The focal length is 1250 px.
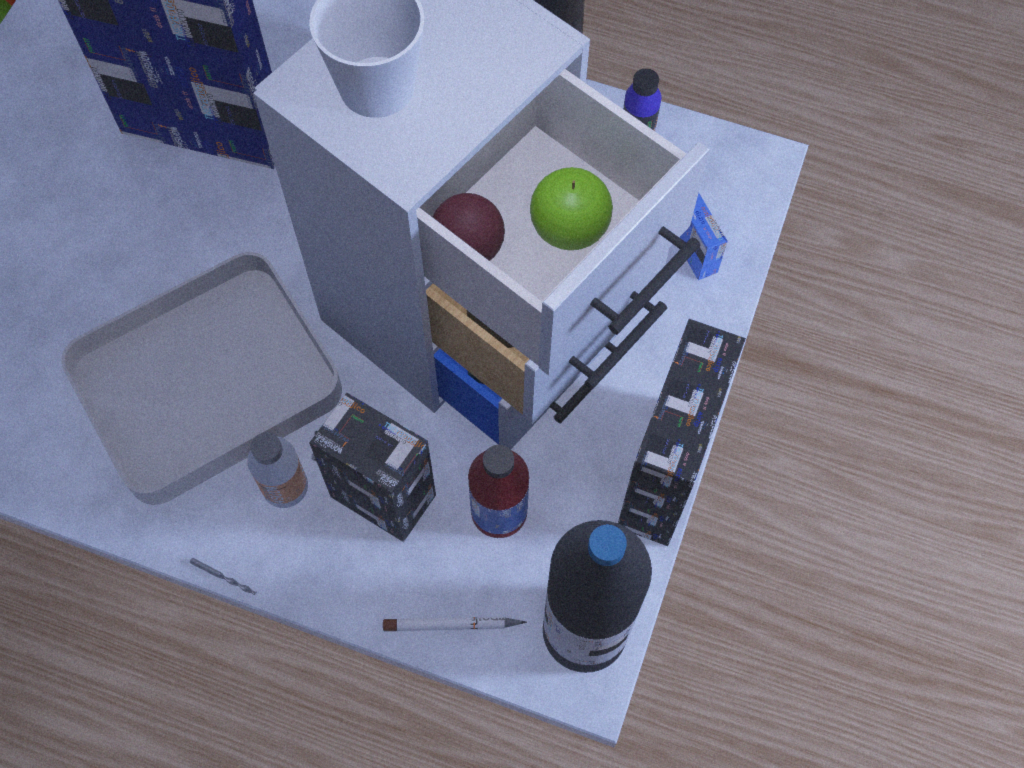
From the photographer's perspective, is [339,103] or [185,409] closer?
[339,103]

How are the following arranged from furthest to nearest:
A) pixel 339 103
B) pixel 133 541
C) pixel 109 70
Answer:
pixel 109 70 > pixel 133 541 > pixel 339 103

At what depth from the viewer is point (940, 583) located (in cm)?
193.4

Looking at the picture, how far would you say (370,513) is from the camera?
1.30 m

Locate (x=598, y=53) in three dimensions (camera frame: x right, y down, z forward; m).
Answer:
(0.163, -0.623, 2.345)

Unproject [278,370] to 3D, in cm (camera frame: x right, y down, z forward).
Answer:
(-26.2, -1.5, 139.9)

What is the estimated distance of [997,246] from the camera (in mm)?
2180

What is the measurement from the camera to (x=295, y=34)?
5.233 feet

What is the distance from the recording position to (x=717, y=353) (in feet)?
3.91

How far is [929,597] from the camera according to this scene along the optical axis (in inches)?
75.79

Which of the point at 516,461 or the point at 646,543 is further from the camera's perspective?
the point at 646,543

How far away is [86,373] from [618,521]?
0.62 m

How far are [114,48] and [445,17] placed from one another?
1.567ft

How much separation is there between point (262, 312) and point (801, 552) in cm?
97.1

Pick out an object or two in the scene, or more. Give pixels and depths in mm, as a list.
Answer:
- bottle (594, 594): 1037 mm
- marker (449, 623): 1275 mm

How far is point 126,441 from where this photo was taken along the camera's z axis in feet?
4.47

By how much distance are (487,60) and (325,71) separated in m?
0.14

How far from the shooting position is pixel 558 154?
1.18 meters
